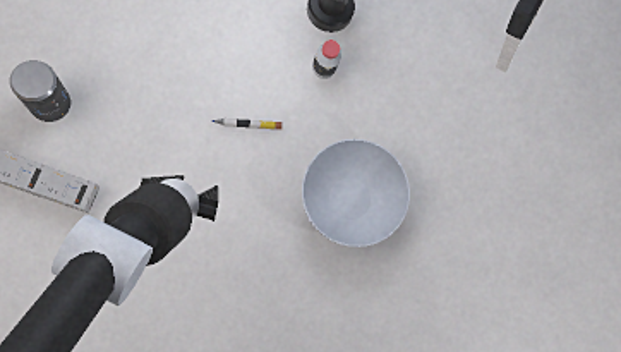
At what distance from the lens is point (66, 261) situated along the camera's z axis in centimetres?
68.0

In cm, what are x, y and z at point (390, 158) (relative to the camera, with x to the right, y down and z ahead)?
(14.1, -3.0, 127.6)

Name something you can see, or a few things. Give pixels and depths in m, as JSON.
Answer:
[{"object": "bowl", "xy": [355, 193], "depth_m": 1.313}, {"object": "box", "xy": [35, 177], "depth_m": 1.225}, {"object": "can", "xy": [40, 90], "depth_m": 1.169}]

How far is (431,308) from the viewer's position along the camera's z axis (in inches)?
50.81

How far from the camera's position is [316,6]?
1.343 meters

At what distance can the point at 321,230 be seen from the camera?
124.8cm

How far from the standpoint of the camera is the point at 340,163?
1.308m

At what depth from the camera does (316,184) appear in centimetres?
129.4

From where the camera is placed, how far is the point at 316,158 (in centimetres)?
125.9

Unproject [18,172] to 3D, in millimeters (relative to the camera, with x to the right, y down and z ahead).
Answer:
(-455, -6, 1224)

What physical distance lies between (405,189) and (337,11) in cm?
34.4

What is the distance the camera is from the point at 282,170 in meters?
1.311
